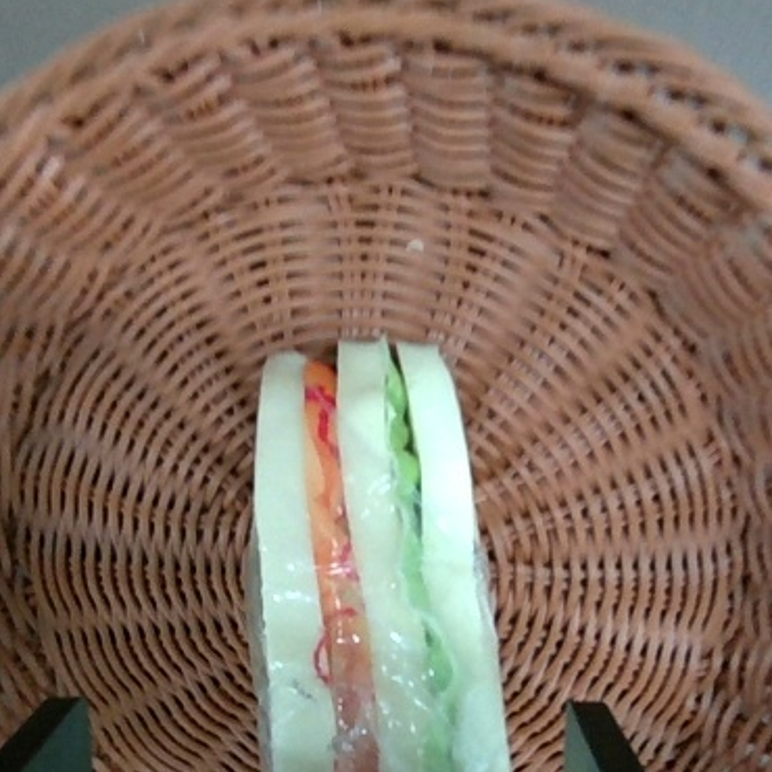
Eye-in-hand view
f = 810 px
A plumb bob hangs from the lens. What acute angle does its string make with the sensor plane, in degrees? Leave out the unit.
83
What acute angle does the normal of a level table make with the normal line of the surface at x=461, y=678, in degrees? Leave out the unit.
25
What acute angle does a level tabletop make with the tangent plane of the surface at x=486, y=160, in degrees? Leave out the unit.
59
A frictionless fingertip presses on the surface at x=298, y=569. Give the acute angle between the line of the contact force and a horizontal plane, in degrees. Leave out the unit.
60
